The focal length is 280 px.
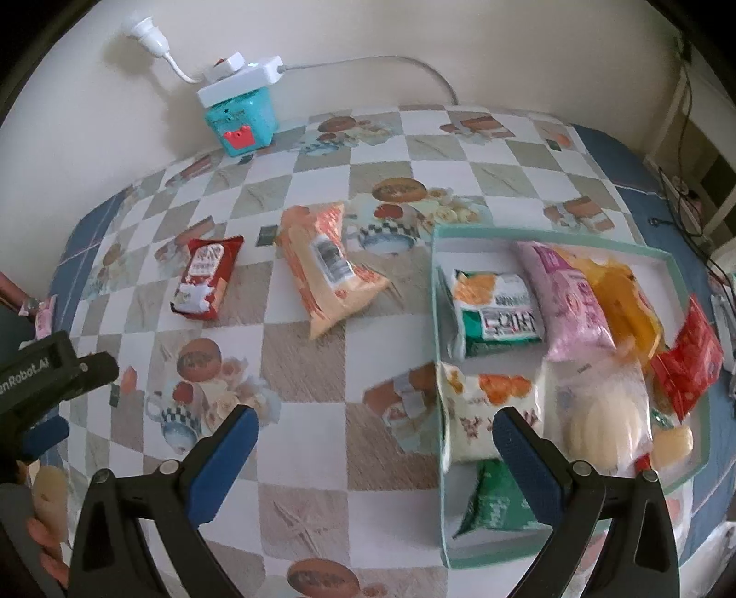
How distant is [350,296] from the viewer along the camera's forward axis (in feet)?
0.592

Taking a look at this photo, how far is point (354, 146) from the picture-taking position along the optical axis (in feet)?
0.950

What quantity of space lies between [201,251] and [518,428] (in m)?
0.268

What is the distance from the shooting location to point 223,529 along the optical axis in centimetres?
15.1

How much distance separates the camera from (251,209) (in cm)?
26.4

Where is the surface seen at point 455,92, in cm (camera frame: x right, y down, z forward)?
(12.4, -34.7, 30.3)

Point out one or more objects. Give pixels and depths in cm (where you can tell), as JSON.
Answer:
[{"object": "green-and-white snack pack", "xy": [497, 318], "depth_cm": 16.4}, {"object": "white power strip", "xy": [239, 81]}, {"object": "orange plastic snack bag", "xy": [327, 276], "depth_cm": 17.8}, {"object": "red packet", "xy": [690, 364]}, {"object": "shallow mint-green cardboard tray", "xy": [544, 236], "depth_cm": 19.2}, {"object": "dark green pack", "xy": [497, 502], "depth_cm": 12.6}]

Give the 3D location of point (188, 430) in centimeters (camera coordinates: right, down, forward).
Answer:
(-15.0, 8.7, 18.3)

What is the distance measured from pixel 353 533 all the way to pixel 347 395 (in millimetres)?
97

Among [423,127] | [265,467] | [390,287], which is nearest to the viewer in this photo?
[265,467]

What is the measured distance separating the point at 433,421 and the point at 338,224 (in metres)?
0.162

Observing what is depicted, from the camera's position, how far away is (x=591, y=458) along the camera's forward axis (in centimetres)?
12.4

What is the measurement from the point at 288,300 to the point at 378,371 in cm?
9.2

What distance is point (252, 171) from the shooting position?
0.967 feet

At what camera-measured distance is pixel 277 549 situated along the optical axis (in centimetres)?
14.5

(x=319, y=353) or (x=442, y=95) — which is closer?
(x=319, y=353)

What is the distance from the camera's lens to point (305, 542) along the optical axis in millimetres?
148
